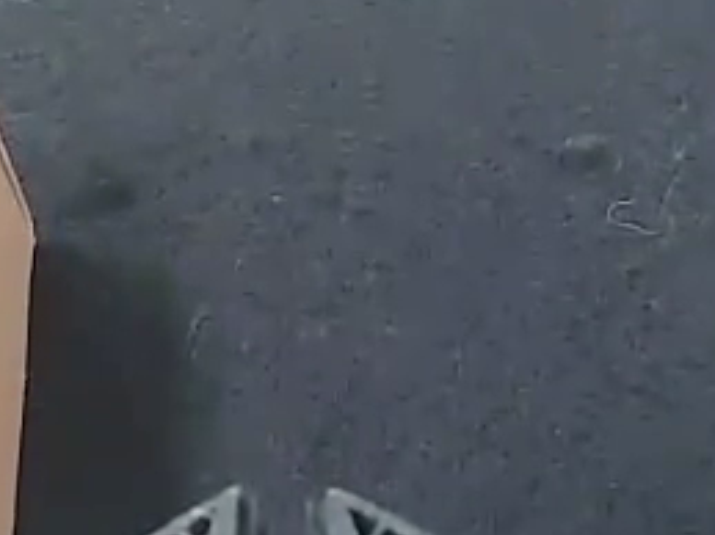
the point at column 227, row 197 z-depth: 0.26 m
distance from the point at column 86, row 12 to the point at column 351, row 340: 0.11 m
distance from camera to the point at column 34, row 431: 0.23 m
